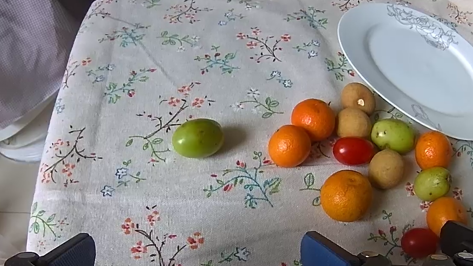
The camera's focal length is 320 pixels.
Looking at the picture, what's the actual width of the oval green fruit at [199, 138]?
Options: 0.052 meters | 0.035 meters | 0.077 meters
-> 0.035 meters
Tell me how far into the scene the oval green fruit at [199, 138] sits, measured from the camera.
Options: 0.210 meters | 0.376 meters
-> 0.210 meters
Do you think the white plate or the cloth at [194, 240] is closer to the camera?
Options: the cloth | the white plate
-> the cloth
